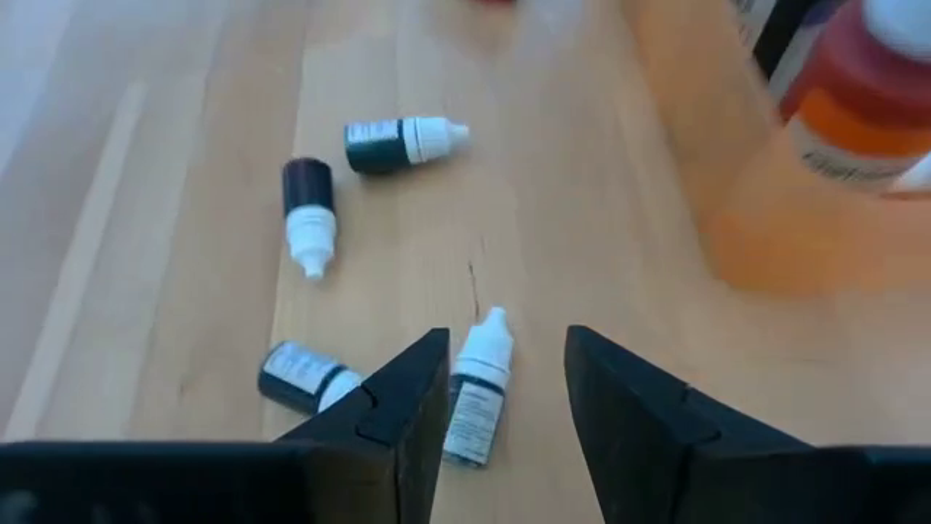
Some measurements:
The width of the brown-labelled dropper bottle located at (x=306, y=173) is 17 millimetres.
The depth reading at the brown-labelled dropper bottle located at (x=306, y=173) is 176 millimetres.
